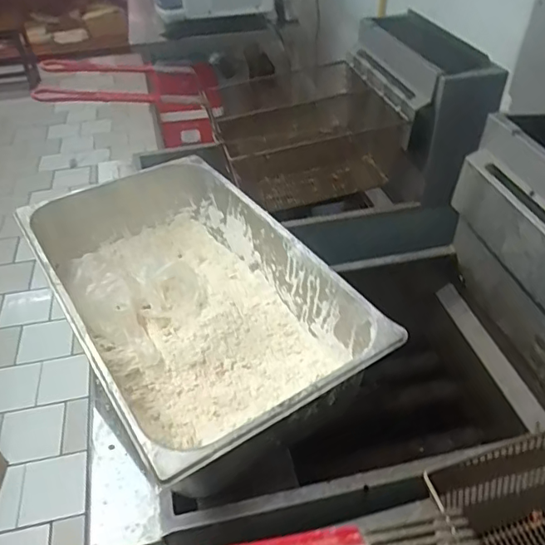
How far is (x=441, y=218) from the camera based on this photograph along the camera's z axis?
1.010m

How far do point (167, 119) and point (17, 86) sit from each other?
0.975 metres

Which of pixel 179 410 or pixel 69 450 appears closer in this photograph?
pixel 179 410

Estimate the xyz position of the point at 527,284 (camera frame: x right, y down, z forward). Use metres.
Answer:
(0.329, 0.016, 0.684)

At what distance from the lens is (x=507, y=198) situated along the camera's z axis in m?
0.703

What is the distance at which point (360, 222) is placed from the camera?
1.014 meters

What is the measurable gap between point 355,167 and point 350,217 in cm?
10.5

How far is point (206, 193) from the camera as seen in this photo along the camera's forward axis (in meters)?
0.864

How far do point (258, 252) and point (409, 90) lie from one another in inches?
15.97

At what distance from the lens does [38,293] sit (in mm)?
1984

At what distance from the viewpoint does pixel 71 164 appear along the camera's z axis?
8.238 ft

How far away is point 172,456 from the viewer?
0.488m

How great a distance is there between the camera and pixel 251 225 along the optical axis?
2.643ft

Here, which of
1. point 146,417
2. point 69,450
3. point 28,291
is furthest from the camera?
point 28,291

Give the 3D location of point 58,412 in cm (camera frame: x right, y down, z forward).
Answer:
(-68.4, 44.8, 166.0)

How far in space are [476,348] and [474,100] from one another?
417mm

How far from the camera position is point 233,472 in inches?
23.94

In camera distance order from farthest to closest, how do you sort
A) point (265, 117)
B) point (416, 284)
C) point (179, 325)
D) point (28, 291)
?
point (28, 291)
point (265, 117)
point (416, 284)
point (179, 325)

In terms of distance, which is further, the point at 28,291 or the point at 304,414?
the point at 28,291

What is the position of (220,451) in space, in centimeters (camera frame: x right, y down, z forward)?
(-5.0, 17.1, 49.8)

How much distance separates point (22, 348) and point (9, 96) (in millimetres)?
1392

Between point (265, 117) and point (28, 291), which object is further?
point (28, 291)

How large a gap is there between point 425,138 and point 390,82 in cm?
12.4
